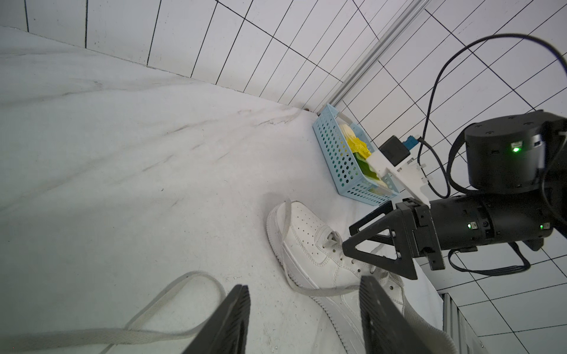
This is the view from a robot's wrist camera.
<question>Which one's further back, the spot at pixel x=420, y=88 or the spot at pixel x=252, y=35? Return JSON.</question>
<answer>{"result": "spot at pixel x=420, y=88"}</answer>
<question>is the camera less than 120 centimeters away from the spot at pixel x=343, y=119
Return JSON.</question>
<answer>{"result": true}</answer>
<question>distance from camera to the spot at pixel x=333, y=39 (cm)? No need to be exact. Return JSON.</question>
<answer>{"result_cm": 53}</answer>
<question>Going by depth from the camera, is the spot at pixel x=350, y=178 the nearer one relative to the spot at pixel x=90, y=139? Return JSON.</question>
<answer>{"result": false}</answer>
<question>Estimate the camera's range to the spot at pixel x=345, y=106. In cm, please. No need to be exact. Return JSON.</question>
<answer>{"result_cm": 75}</answer>
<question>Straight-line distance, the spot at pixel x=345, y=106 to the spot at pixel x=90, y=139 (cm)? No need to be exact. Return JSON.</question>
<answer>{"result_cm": 71}</answer>
